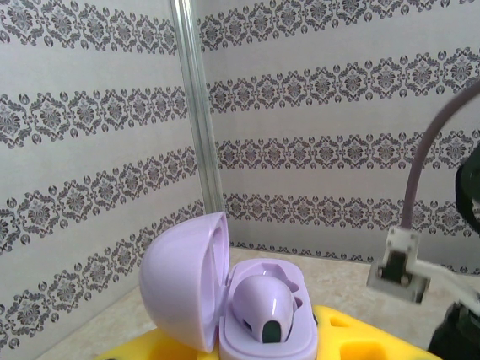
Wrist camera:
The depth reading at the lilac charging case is 62 mm.
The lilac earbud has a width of 14 mm.
